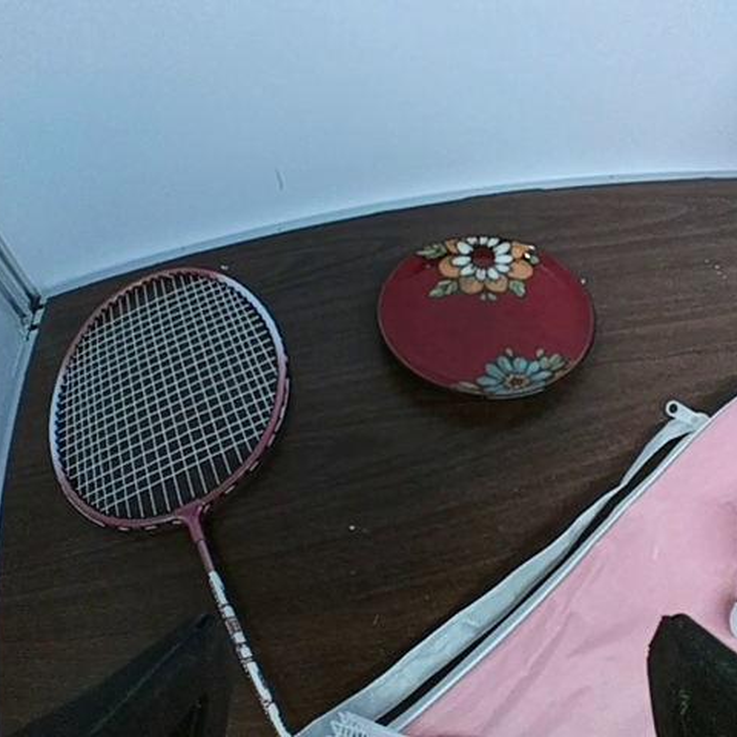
Q: Which way should I slide the crop box to centre the dark red flowered dish at [485, 315], left or right?
A: right
Q: Sweeping sideways from the photo's centre, which direction gets you to the pink-handled racket at [171, 392] before you hit the edge, right or left?
A: left
Q: If we cropped this photo down to only its right half, would the pink-handled racket at [171, 392] still be in it?
A: no
